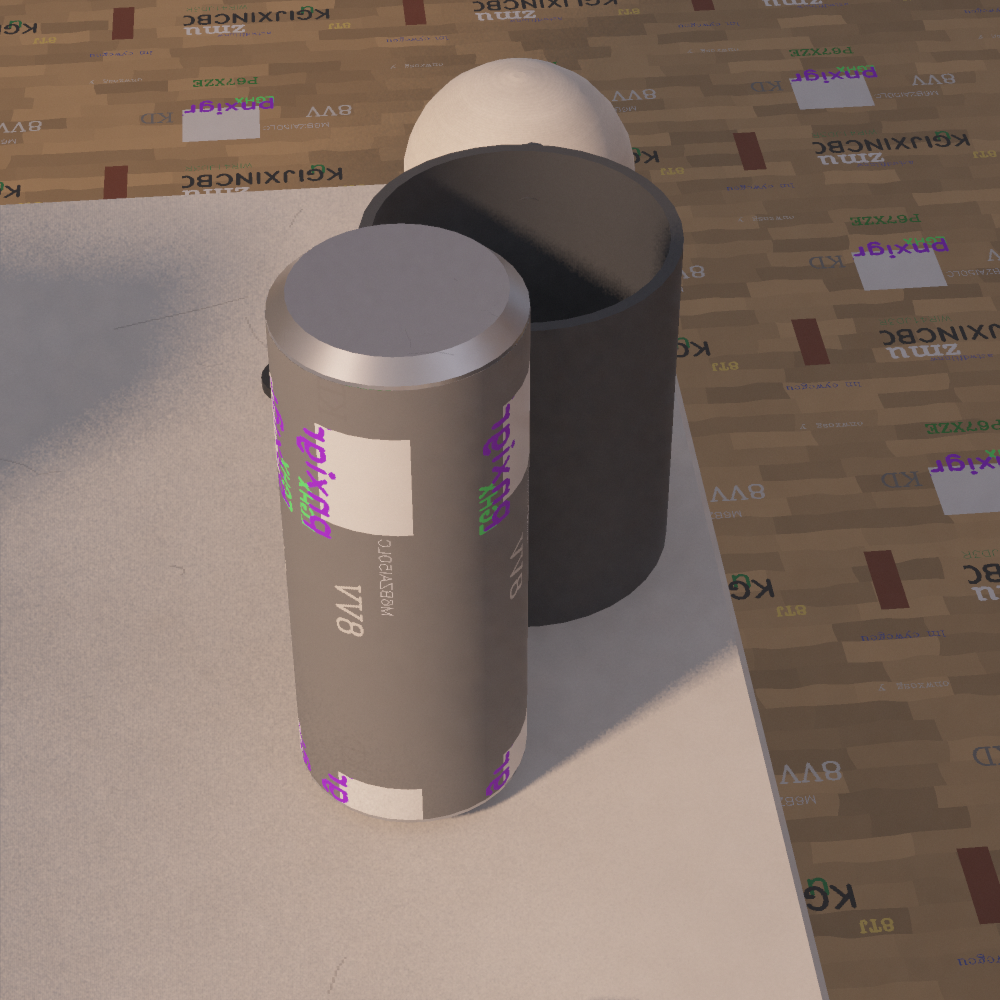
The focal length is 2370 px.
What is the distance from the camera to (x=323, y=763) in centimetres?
53.7

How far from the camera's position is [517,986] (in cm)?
50.8

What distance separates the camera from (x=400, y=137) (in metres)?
2.155

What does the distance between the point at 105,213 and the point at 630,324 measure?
245 millimetres

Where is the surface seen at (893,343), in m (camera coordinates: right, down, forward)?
(0.319, -0.127, 1.922)

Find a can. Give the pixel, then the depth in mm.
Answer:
(405, 514), 476 mm

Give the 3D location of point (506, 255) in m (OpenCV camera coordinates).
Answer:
(0.002, -0.062, 0.606)

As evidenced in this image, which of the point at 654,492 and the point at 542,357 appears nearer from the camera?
the point at 542,357

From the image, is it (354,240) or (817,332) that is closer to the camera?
(354,240)

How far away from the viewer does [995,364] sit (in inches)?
74.86

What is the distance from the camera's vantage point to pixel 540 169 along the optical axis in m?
0.589

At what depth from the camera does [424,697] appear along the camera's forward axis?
1.677 ft

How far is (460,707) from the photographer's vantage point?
20.35 inches

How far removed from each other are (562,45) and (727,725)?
1780 mm

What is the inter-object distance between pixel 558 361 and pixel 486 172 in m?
0.074

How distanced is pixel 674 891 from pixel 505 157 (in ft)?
0.609

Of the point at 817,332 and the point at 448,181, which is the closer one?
the point at 448,181

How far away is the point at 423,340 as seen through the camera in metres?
0.459
